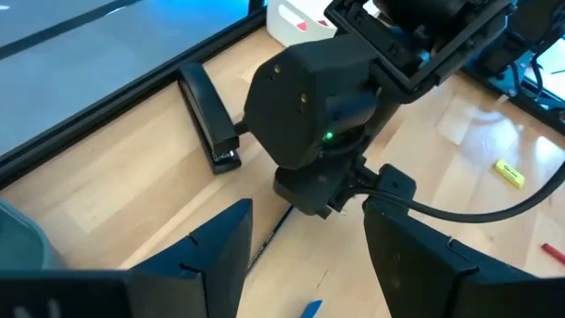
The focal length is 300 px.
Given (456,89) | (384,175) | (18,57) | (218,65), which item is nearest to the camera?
(384,175)

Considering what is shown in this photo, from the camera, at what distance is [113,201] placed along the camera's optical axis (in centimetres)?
32.5

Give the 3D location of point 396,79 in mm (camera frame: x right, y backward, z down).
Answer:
(70, -183, -49)

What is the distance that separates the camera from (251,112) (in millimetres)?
197

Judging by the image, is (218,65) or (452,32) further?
(218,65)

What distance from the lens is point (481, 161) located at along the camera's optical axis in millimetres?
470

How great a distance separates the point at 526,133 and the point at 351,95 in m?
0.530

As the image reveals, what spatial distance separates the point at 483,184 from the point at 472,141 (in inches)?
3.21

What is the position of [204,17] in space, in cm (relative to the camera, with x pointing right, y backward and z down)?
(-47.6, -182.8, -86.0)

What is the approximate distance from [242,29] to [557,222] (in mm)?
568

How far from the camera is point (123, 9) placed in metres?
1.726

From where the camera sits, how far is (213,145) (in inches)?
12.90

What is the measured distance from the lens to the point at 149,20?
1.719m

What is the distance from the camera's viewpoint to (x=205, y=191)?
0.353 metres

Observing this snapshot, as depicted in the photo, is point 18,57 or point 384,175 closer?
point 384,175

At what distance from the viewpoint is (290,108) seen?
0.571ft

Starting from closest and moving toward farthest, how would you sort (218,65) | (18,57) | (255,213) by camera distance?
1. (255,213)
2. (218,65)
3. (18,57)

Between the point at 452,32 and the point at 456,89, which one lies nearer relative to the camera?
the point at 452,32

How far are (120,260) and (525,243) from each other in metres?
0.512

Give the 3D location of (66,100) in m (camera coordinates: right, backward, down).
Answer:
(-0.979, -1.353, -0.264)

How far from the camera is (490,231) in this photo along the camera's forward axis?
40.6 centimetres

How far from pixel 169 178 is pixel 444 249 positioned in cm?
33.2

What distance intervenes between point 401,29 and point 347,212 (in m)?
0.239
